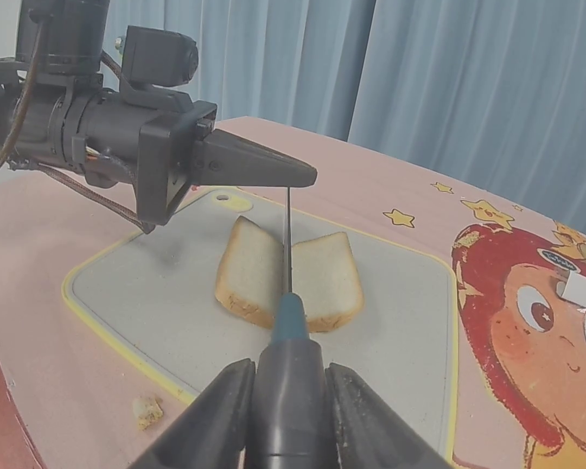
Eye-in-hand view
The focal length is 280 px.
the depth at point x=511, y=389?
Approximately 13.8 cm
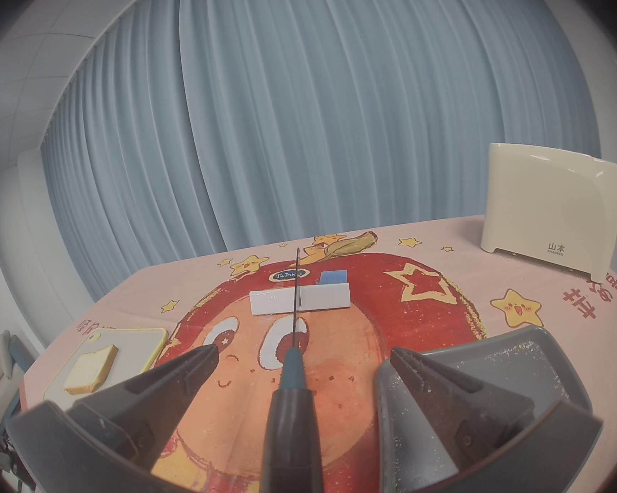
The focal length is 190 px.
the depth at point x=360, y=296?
Approximately 20.3 cm
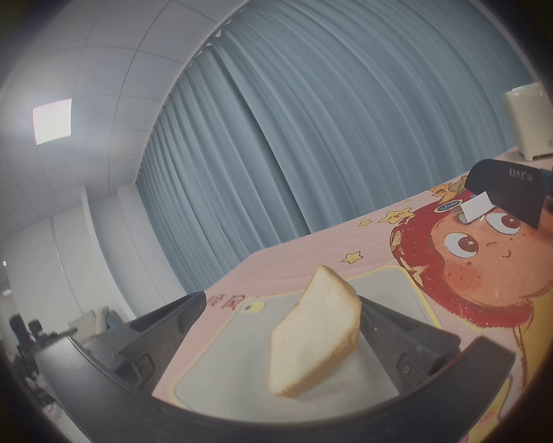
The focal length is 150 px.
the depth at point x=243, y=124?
Approximately 98.1 cm
